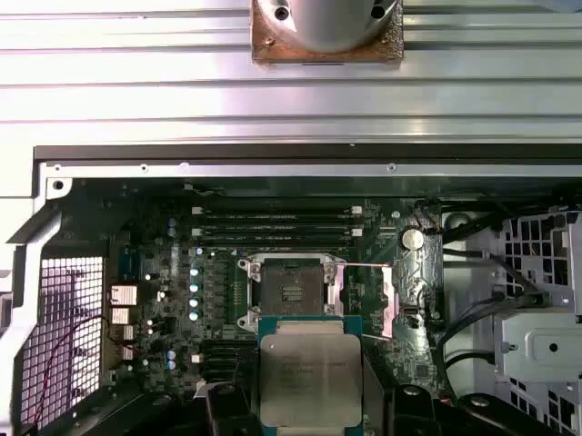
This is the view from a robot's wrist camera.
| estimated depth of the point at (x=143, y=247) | 13.7 in |
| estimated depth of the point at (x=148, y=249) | 13.7 in |
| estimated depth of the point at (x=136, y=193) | 12.3 in |
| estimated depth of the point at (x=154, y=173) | 7.9 in |
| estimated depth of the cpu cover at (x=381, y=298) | 13.4 in |
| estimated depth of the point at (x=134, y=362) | 13.1 in |
